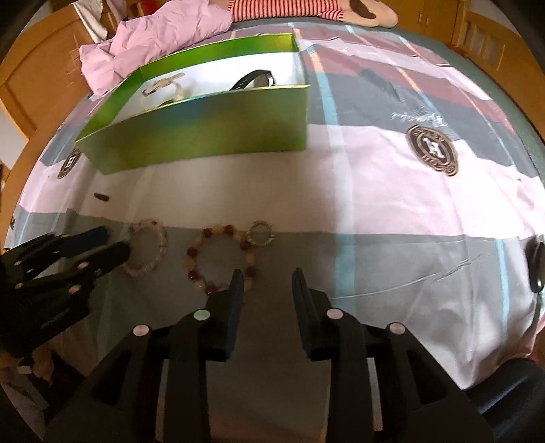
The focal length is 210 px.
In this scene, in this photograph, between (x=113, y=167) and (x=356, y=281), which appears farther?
(x=113, y=167)

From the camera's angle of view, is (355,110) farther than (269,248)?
Yes

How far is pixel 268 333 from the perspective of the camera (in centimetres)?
12.9

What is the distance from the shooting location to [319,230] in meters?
0.159

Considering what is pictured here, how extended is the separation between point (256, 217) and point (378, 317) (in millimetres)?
123

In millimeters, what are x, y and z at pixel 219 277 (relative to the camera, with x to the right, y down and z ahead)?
(-37, 42, 151)

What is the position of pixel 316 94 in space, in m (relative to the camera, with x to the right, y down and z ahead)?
(0.064, -0.171, 0.242)

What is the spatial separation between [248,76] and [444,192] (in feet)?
0.862

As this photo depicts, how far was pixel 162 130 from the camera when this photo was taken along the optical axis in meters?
0.167

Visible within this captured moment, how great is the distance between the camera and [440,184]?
16.6 cm

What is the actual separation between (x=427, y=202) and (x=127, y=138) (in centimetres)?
30.7

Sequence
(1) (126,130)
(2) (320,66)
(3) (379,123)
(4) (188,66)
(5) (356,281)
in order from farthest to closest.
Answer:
(2) (320,66) → (4) (188,66) → (3) (379,123) → (1) (126,130) → (5) (356,281)

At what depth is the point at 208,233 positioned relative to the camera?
0.167 m

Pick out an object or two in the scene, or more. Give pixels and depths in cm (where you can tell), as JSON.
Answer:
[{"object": "small sparkly ring", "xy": [260, 233]}, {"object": "small dark ring", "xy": [101, 197]}, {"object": "red-and-white bead bracelet", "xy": [218, 259]}, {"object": "green box", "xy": [204, 129], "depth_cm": 17.1}, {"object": "pale pink bead bracelet", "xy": [148, 246]}]

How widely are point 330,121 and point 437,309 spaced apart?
219 mm

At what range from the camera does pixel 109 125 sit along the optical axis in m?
0.150

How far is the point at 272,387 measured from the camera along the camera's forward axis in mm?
111

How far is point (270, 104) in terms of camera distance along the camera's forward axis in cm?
14.9
